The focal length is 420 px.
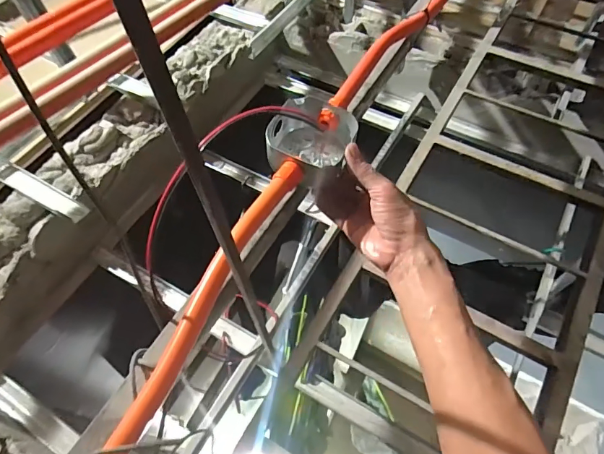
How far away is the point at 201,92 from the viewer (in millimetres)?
1357

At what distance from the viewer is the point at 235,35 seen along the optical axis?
147.8cm

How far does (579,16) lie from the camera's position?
4.587 feet

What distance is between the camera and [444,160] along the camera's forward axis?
1657 millimetres

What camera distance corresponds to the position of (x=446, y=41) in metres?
1.380

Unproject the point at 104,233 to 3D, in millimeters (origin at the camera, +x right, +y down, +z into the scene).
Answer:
(-555, 19, 1171)

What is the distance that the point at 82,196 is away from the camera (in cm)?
112.6

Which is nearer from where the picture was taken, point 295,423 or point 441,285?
point 441,285

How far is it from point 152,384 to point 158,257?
3.556ft

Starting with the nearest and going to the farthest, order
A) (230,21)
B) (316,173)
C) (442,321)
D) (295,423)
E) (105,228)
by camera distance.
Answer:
(442,321) < (316,173) < (295,423) < (105,228) < (230,21)

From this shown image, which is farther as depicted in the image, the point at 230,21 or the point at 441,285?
the point at 230,21

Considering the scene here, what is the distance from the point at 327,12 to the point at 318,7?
0.039 m

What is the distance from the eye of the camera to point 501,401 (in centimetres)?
34.2

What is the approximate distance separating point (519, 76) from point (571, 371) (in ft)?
3.221

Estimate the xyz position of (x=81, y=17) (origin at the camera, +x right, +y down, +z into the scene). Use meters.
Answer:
(-0.337, -0.320, 0.637)

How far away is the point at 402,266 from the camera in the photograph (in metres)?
0.421

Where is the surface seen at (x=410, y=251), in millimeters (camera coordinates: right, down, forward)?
(108, 24, 416)

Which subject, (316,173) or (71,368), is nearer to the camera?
(316,173)

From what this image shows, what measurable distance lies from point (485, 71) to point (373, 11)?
47.6 centimetres

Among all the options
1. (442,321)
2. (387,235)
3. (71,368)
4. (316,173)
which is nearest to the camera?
(442,321)

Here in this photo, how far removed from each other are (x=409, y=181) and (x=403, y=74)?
2.293ft

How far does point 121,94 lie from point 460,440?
4.270ft

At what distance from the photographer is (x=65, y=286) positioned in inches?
44.90
